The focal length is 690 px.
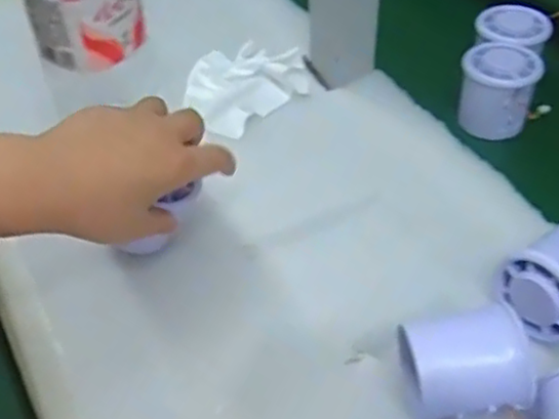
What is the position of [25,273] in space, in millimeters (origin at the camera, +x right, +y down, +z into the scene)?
(-164, 41, 442)

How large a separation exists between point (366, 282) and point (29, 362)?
0.677ft

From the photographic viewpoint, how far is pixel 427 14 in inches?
30.71

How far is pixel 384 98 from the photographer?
0.559m

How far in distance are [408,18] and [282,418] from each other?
0.528m

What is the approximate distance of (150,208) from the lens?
362 mm

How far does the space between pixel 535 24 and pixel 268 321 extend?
0.338 meters

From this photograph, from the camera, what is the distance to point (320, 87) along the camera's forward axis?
569 mm

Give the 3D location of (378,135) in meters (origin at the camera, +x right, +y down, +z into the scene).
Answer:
(0.076, -0.056, 0.525)

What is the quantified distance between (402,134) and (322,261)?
0.459 ft

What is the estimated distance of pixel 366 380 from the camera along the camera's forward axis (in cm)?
37.8

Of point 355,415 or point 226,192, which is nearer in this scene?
point 355,415

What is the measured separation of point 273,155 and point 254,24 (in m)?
0.218

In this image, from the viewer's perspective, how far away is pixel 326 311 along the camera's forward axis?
413 mm

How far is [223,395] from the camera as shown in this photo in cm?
37.7

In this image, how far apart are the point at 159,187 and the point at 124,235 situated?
31 mm

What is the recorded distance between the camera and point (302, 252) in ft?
1.462

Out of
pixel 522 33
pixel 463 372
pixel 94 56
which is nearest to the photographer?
pixel 463 372

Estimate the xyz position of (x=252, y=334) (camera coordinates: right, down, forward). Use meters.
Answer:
(-0.016, 0.074, 0.404)

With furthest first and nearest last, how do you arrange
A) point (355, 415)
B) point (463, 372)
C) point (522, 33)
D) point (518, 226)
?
point (522, 33)
point (518, 226)
point (355, 415)
point (463, 372)

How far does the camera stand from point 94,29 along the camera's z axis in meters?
0.397

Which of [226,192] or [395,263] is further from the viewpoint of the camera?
[226,192]
